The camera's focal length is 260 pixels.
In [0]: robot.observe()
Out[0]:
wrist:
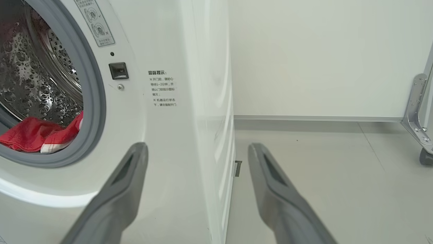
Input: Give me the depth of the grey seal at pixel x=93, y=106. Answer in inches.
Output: 13.0
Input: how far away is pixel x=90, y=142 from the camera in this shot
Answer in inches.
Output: 14.4
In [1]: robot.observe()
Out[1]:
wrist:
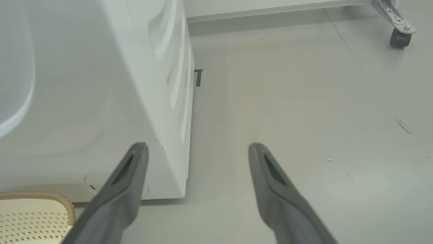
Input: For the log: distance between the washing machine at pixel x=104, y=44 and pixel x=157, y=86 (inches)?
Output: 4.6
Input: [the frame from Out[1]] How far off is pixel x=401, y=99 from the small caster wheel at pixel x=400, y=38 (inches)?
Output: 8.7
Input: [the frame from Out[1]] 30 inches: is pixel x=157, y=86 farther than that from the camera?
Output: no
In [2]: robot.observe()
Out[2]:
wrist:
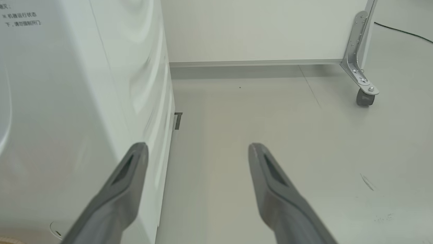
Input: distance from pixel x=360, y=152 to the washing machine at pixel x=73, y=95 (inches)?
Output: 26.6
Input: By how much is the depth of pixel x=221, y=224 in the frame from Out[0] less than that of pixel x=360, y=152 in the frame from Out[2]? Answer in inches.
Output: 6.6
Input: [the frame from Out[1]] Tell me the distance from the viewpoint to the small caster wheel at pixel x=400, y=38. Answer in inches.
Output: 29.3
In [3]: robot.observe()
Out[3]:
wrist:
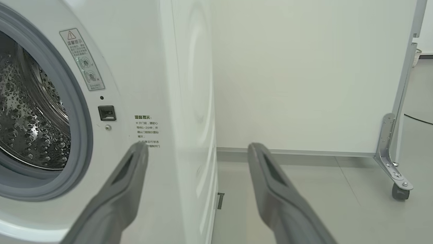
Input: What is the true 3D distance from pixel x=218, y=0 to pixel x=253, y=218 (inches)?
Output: 26.4
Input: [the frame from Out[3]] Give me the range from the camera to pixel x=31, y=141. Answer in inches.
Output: 21.5
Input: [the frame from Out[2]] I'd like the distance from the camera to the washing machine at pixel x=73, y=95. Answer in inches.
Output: 8.7
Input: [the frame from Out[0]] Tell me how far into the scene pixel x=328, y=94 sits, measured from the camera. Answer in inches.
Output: 36.1
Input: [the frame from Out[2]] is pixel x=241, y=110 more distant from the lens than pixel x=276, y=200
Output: yes
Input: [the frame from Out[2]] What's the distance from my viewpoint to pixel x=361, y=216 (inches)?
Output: 21.2
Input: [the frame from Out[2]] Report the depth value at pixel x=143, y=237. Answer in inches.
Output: 16.0
